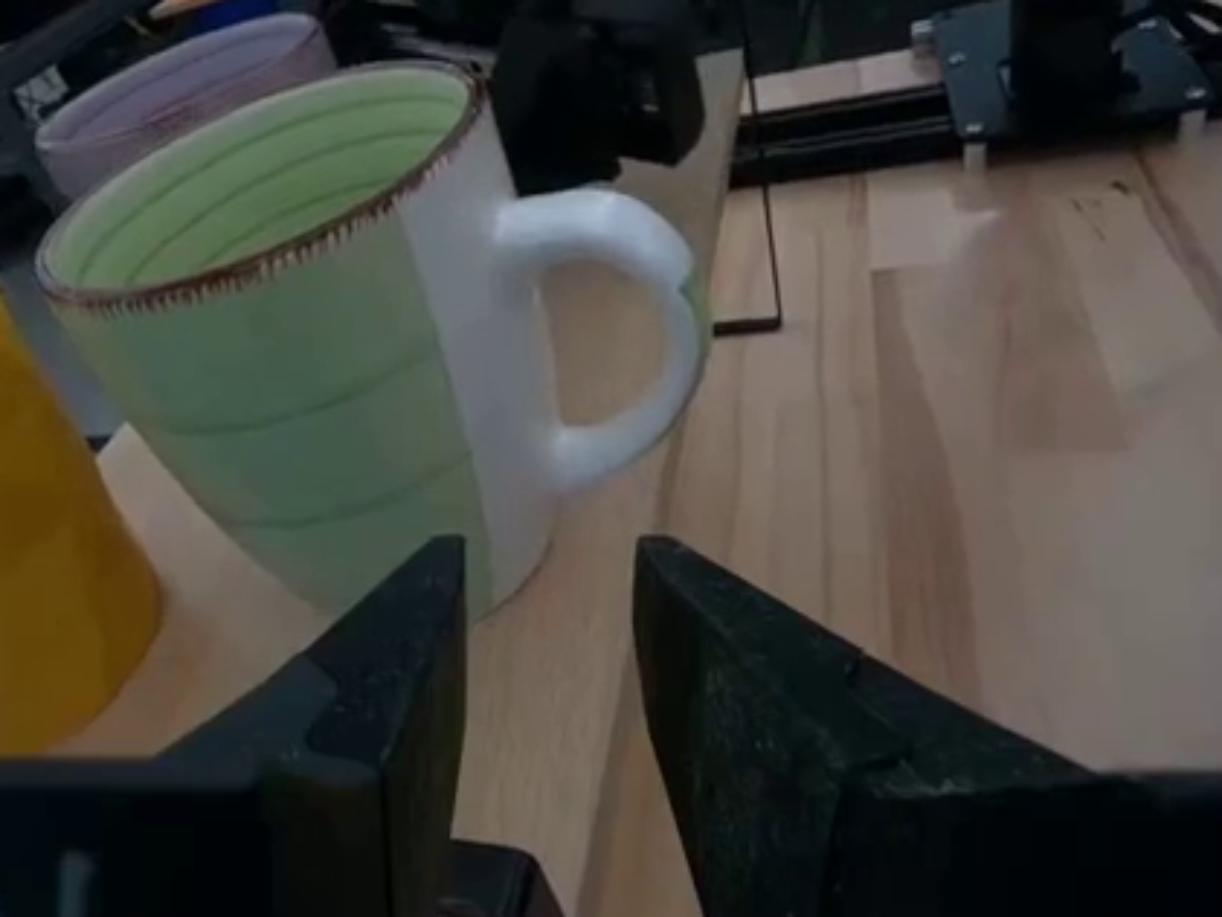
What's the actual width across the green mug located at (314, 329)?
Answer: approximately 110 millimetres
